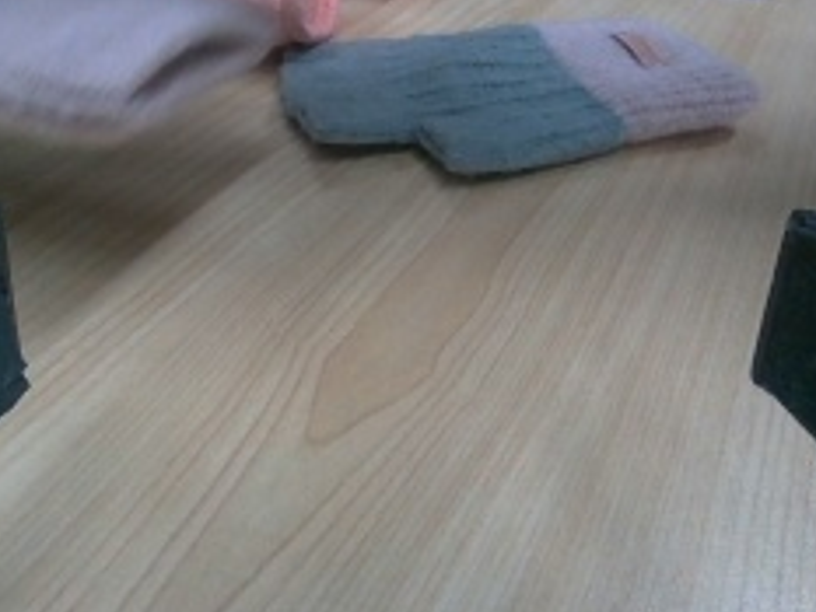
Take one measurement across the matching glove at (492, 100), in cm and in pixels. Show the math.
Real size ≈ 16.7 cm
Opposite edges: (293, 121), (746, 75)
Size in the image = √((746 - 293)² + (121 - 75)²) = 455 px
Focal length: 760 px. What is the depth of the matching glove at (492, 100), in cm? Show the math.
Depth = focal length · real size / size in the image = 760 · 16.7 / 455 = 27.9 cm
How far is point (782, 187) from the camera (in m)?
0.237
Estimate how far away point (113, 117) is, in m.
0.162
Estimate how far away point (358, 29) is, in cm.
34.3
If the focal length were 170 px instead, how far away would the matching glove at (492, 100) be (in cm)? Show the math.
Depth = focal length · real size / size in the image = 170 · 16.7 / 455 = 6.2 cm
